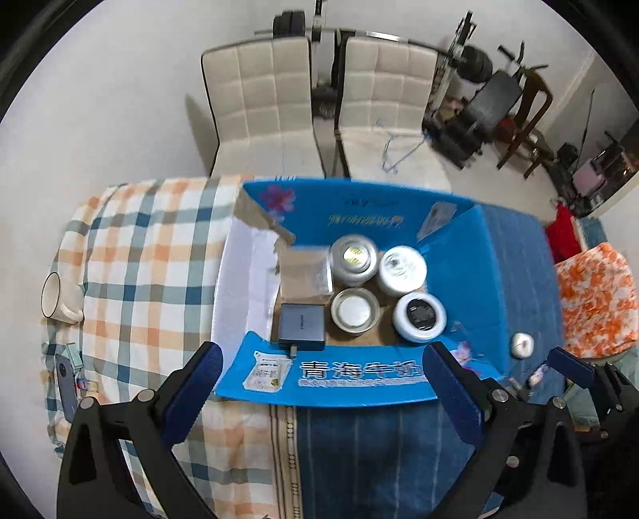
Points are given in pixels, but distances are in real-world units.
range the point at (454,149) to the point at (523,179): 90.4 centimeters.
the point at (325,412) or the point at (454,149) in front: The point at (325,412).
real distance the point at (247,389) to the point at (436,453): 31.9 centimeters.
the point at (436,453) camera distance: 28.2 centimeters.
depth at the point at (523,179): 154.3 centimeters.
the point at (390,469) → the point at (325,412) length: 14.8 centimeters.
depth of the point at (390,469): 27.5 centimeters.
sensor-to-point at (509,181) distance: 149.9 centimeters.
